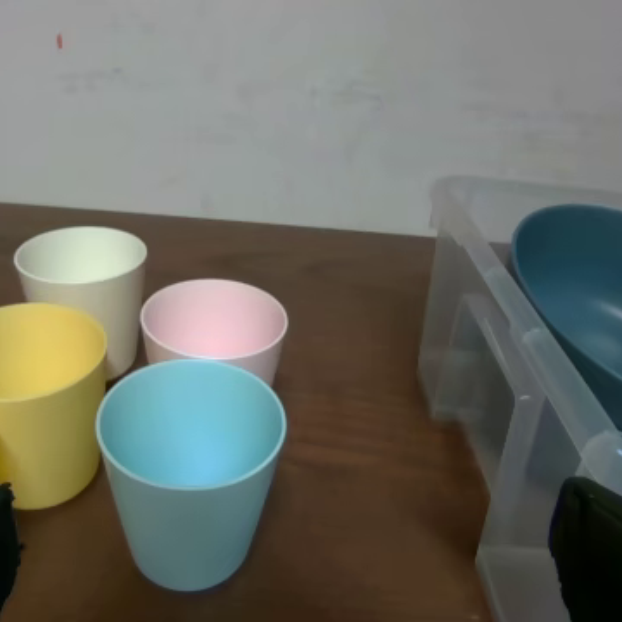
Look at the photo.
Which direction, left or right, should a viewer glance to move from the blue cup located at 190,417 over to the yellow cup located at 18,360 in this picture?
left

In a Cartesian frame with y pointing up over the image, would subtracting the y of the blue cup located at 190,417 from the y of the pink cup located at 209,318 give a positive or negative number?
positive

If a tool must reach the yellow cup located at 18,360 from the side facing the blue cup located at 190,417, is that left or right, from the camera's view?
right

